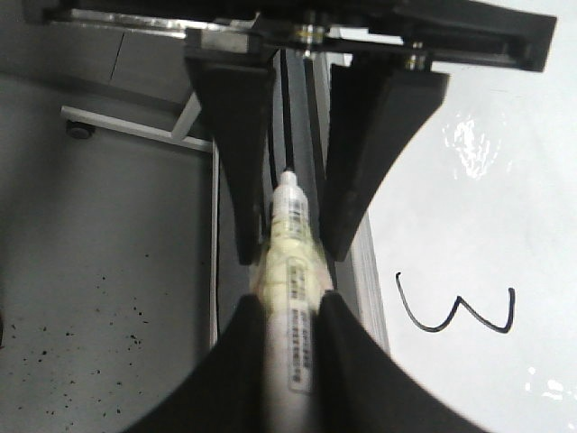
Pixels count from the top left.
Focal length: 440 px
How far back from the lens is the whiteboard at (x=469, y=180)?
1) 352 millimetres 2) 616 millimetres
1

I want to know how far the white marker at (x=290, y=262) is from the camera.
1) 126 millimetres 2) 77 millimetres
1

Report the depth value at the point at (x=261, y=318).
1) 58 millimetres 2) 33 millimetres 3) 99 millimetres
3

Does the camera see the point at (x=32, y=146) at a greater distance than the point at (x=26, y=348)?
1) Yes 2) No
1

depth from camera for the point at (x=154, y=363)
1) 547 millimetres 2) 1009 millimetres 3) 297 millimetres
2

If you measured from the camera, would the point at (x=67, y=192) or the point at (x=432, y=133) be closer?
1) the point at (x=67, y=192) 2) the point at (x=432, y=133)
2

